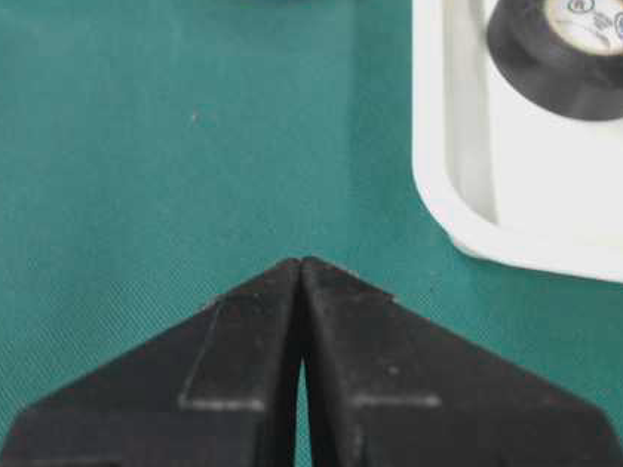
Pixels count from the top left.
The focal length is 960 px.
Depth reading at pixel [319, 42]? Approximately 14.5 inches
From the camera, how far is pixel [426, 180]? Approximately 11.7 inches
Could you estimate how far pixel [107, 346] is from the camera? Approximately 11.2 inches
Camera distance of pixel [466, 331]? Approximately 12.2 inches
